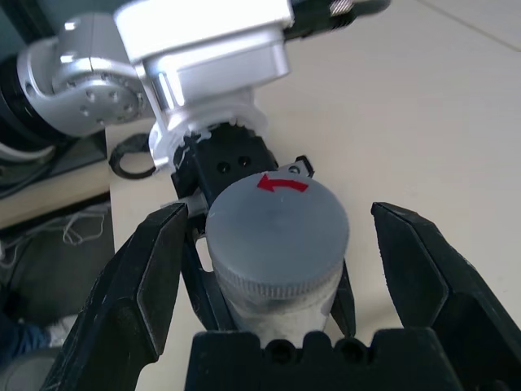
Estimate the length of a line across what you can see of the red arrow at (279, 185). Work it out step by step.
Real size: about 1.6 cm
Endpoints: (260, 181), (303, 190)
Apparent size = sqrt((303 - 260)^2 + (190 - 181)^2) = 44 px
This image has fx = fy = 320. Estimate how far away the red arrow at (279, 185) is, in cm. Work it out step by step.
Distance = focal length * real size / apparent size = 320 * 1.6 / 44 = 11.6 cm
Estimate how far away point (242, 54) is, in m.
0.117
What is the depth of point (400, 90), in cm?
40.2
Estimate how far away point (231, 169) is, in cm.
13.8
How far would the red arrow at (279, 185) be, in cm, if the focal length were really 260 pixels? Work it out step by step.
Distance = focal length * real size / apparent size = 260 * 1.6 / 44 = 9.5 cm
